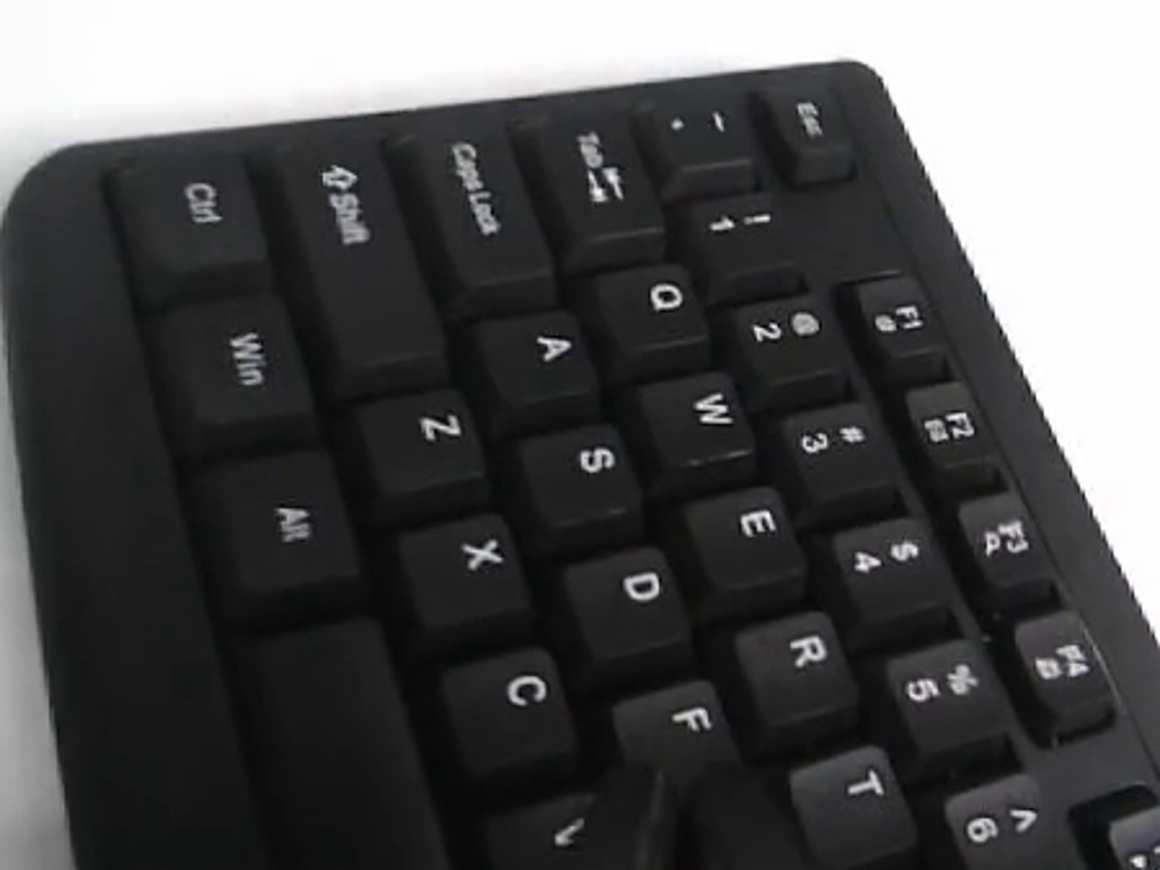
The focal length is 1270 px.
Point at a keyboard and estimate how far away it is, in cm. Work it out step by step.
Pixel: (486, 453)
Opposite edges: (63, 767), (1157, 647)
Apparent size = sqrt((1157 - 63)**2 + (767 - 647)**2) = 1101 px
Actual size ~ 14.7 cm
Depth = focal length * actual size / apparent size = 1270 * 14.7 / 1101 = 17.0 cm
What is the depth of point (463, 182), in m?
0.187
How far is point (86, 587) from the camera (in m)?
0.155
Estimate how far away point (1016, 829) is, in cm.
16.6
